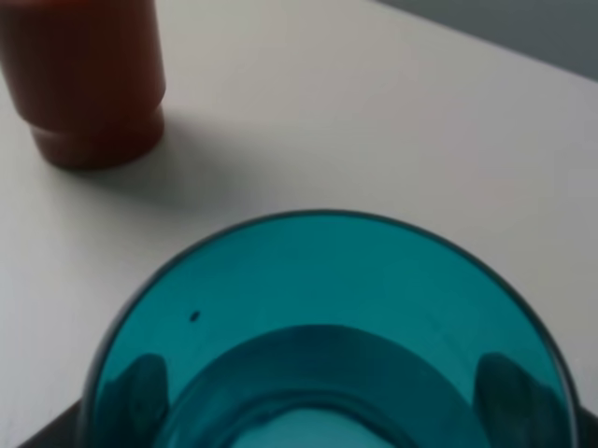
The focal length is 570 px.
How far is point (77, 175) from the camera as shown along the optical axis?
30.5 centimetres

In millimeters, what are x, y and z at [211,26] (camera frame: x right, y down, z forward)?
(-66, -147, 422)

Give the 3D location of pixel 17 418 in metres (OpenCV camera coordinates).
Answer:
(-0.105, 0.072, 0.213)

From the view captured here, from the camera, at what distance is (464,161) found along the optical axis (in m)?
0.32

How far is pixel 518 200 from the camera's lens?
302mm

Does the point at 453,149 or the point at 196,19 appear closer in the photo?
the point at 453,149

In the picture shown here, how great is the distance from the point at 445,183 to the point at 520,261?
0.199 ft

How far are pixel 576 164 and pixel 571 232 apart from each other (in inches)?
2.21

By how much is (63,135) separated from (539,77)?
0.30 metres

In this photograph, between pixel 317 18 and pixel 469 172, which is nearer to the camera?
pixel 469 172

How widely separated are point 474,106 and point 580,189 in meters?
0.09

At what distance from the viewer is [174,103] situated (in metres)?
0.35

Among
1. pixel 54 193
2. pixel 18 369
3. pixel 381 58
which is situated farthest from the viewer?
pixel 381 58

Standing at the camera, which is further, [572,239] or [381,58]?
[381,58]

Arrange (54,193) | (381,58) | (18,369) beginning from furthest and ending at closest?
1. (381,58)
2. (54,193)
3. (18,369)

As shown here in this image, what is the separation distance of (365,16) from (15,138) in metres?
0.26

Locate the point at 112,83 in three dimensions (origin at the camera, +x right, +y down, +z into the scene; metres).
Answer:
(-0.089, -0.067, 0.270)

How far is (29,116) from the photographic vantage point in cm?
28.2

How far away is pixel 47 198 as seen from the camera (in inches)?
11.53

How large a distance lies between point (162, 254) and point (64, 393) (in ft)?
0.24

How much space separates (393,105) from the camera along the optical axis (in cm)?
35.9

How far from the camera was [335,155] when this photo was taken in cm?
32.4

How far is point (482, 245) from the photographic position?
27.9 centimetres
